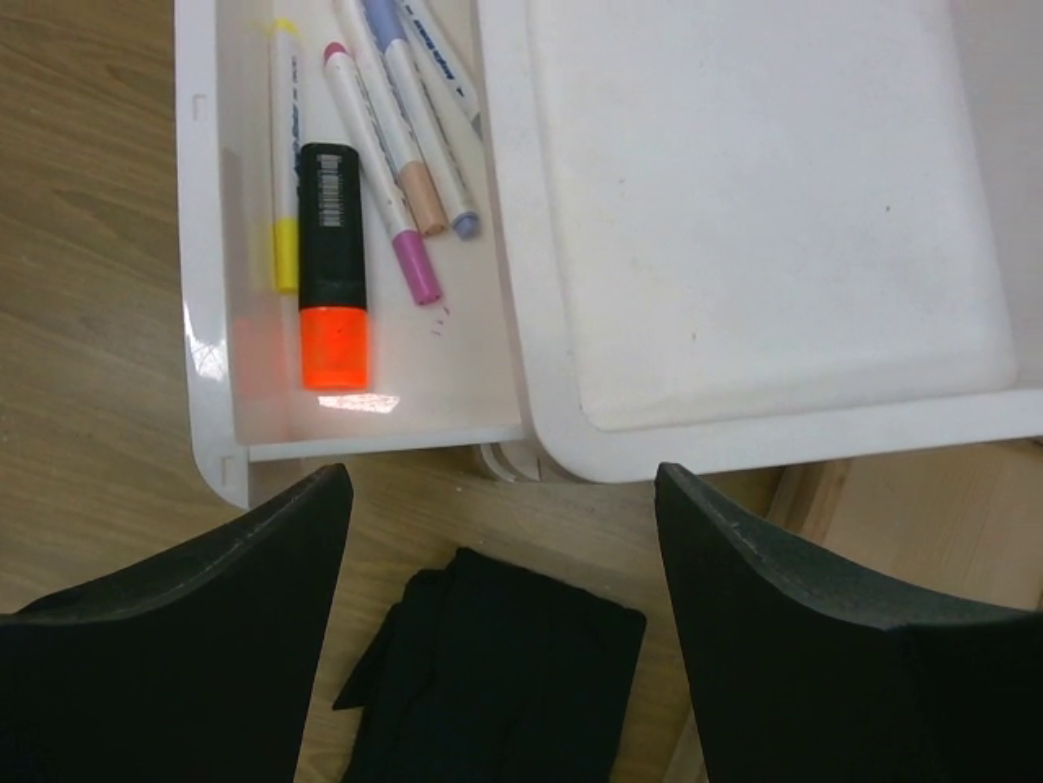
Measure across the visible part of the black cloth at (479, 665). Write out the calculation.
Actual span ≈ 16.8 cm
Opposite edges: (357, 665), (634, 665)
Span in the image = 634 - 357 = 277 px
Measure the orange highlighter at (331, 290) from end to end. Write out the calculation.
Actual span ≈ 10.6 cm
Opposite edges: (326, 143), (336, 391)
Span in the image = √((336 - 326)² + (391 - 143)²) = 248 px
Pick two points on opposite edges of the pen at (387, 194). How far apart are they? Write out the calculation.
Actual span ≈ 12.4 cm
Opposite edges: (330, 43), (428, 303)
Span in the image = √((428 - 330)² + (303 - 43)²) = 278 px
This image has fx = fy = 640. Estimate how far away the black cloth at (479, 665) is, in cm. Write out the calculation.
Depth = focal length × actual span / span in the image = 640 × 16.8 / 277 = 38.8 cm
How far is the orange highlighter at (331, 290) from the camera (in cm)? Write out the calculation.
Depth = focal length × actual span / span in the image = 640 × 10.6 / 248 = 27.4 cm
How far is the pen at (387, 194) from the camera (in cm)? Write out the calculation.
Depth = focal length × actual span / span in the image = 640 × 12.4 / 278 = 28.5 cm
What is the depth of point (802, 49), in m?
0.23
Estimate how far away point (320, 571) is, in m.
0.13
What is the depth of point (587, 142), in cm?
21.4
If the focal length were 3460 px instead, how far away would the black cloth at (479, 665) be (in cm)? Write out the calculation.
Depth = focal length × actual span / span in the image = 3460 × 16.8 / 277 = 209.8 cm
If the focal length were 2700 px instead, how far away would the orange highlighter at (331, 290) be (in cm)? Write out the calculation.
Depth = focal length × actual span / span in the image = 2700 × 10.6 / 248 = 115.4 cm
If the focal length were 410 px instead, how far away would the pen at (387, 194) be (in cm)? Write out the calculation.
Depth = focal length × actual span / span in the image = 410 × 12.4 / 278 = 18.3 cm
